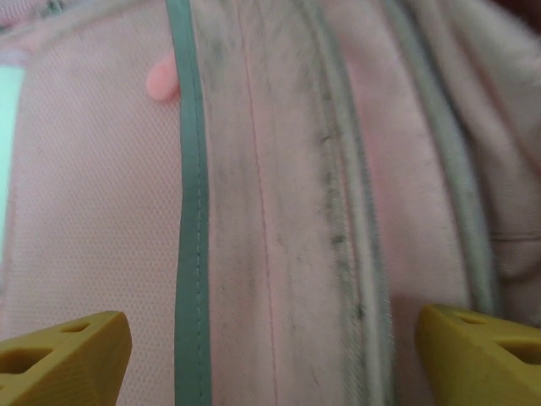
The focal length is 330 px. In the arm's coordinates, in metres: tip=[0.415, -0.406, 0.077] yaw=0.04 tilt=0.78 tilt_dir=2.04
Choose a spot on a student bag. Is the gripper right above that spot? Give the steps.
Student bag: pixel (279, 211)
Going straight down, the gripper lands at: (281, 318)
Gap right in the picture: about 0.000 m
Gap up in the picture: about 0.033 m
Picture right, in the arm's axes = (cos(yaw), sin(yaw)) = (cos(0.04), sin(0.04)) = (0.999, 0.040)
Picture up, in the arm's axes = (-sin(yaw), cos(yaw)) = (-0.040, 0.999)
Move = gap right * picture right + gap up * picture up = 0.000 * (0.999, 0.040) + 0.033 * (-0.040, 0.999) = (-0.001, 0.033) m
New position = tip + move = (0.415, -0.406) + (-0.001, 0.033) = (0.414, -0.373) m
Length of the move = sqrt((-0.001)^2 + 0.033^2) = 0.033 m
Lined up (within 0.02 m)? 0.033 >= 0.02, so no
